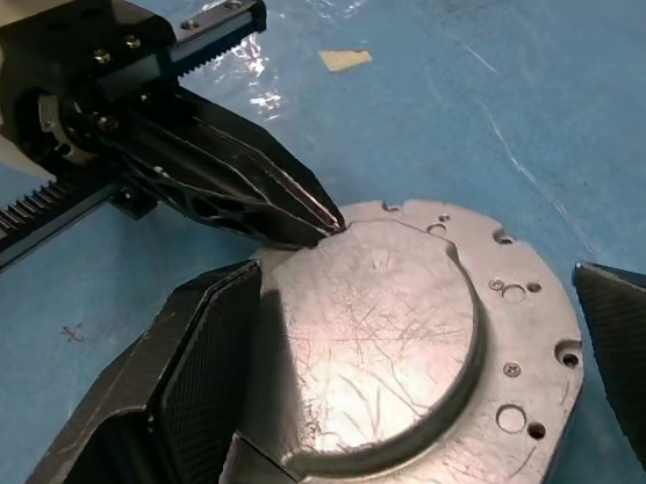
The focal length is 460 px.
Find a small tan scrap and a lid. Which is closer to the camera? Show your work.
Small tan scrap: pixel (345, 59), depth ≈ 26.0 cm
Lid: pixel (372, 337), depth ≈ 9.5 cm
Compare the depths: 9.5 < 26.0
Closer: lid
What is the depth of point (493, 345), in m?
0.094
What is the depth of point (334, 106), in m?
0.232
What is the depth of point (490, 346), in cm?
9.4
